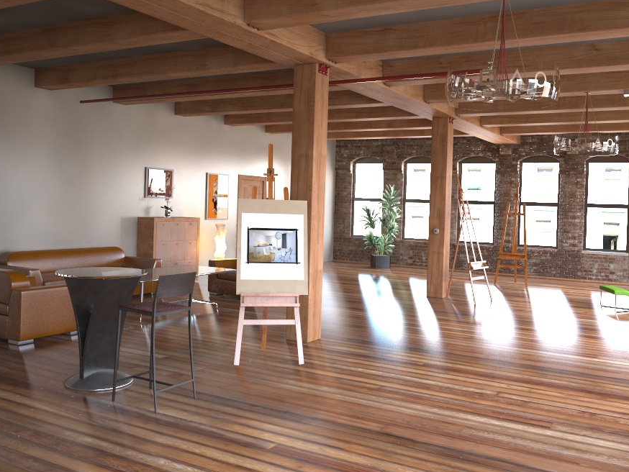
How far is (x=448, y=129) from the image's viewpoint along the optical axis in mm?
10735

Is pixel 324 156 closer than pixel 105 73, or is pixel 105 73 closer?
pixel 324 156

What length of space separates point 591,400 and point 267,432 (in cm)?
274

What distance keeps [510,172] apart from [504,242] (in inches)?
66.0

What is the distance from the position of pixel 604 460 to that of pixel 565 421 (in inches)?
28.5

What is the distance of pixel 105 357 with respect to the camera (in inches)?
212

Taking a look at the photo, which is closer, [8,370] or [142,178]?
[8,370]

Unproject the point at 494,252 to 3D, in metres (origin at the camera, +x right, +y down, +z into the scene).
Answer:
(4.30, 0.40, 15.21)

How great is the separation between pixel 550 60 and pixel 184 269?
5.45 meters

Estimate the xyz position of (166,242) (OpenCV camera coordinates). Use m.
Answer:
(-2.62, 0.12, 11.37)

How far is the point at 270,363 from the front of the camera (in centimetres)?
613

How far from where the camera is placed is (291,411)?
4.76 m

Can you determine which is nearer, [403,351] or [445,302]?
[403,351]

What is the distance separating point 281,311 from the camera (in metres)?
9.04

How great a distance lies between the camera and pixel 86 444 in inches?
159

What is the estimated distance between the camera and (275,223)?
6.34 metres

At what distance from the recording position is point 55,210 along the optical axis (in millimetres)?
9830

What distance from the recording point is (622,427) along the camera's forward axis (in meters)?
4.60

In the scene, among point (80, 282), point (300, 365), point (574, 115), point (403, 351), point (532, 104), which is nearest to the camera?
point (532, 104)

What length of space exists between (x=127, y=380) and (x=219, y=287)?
16.5 feet

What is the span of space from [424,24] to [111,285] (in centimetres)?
387

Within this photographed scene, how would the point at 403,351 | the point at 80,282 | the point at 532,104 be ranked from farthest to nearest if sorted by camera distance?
1. the point at 403,351
2. the point at 80,282
3. the point at 532,104

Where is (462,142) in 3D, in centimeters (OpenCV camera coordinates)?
(362, -228, 1547)
